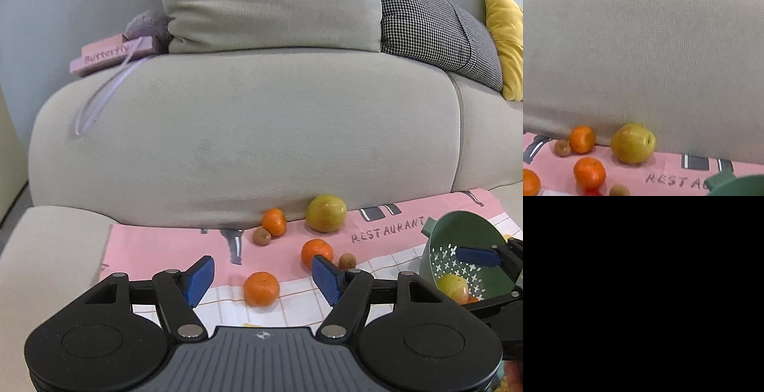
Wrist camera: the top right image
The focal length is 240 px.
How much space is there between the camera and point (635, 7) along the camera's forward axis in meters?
0.346

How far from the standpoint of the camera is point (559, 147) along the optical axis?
1.240 feet

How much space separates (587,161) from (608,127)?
9.2 centimetres

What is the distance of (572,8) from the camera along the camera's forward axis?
36.6 centimetres

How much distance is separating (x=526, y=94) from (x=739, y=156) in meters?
0.381

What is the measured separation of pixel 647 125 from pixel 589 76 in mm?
118

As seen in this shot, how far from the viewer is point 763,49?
32.0 centimetres

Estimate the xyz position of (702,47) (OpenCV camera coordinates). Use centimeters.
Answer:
(8.2, -7.3, 33.7)

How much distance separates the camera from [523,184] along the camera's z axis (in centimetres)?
28.5

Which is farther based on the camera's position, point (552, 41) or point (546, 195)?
point (552, 41)

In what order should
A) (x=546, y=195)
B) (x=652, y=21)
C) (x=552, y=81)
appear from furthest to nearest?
(x=552, y=81) > (x=652, y=21) > (x=546, y=195)

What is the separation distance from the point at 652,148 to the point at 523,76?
260mm

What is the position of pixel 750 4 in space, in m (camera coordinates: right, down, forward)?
(0.153, -0.141, 0.314)

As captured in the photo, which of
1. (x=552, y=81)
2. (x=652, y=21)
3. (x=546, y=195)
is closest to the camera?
(x=546, y=195)

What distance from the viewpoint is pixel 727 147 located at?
1.186ft

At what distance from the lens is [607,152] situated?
1.271 feet

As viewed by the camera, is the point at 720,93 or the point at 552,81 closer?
the point at 720,93

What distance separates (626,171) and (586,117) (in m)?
0.116

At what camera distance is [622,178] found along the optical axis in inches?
13.10

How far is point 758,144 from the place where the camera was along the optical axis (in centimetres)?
35.0

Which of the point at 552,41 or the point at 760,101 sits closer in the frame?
the point at 760,101

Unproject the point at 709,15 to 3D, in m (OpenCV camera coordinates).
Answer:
(0.093, -0.118, 0.328)

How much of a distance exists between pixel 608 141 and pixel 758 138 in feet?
0.791
